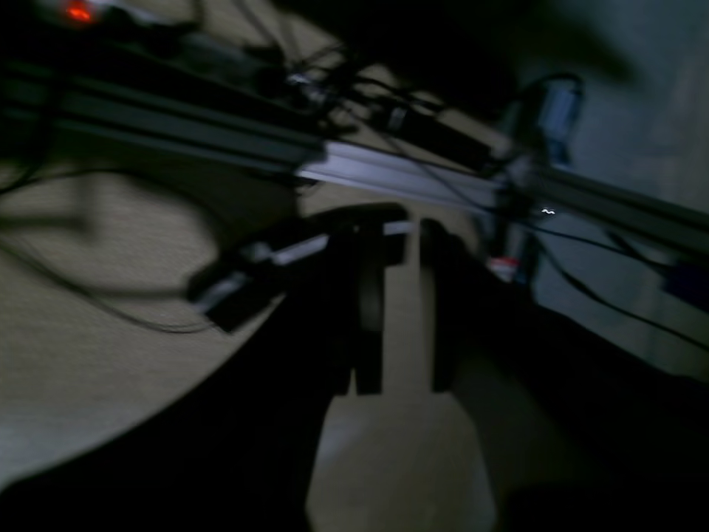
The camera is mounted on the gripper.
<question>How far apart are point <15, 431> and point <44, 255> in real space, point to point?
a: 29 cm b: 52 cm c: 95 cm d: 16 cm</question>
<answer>a</answer>
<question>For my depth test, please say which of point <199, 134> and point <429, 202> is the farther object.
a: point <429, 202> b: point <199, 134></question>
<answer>a</answer>
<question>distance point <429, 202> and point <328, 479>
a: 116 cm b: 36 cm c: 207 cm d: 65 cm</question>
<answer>d</answer>
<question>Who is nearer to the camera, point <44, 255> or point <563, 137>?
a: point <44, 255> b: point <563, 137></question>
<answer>a</answer>
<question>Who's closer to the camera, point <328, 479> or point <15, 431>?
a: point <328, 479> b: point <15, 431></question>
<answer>b</answer>
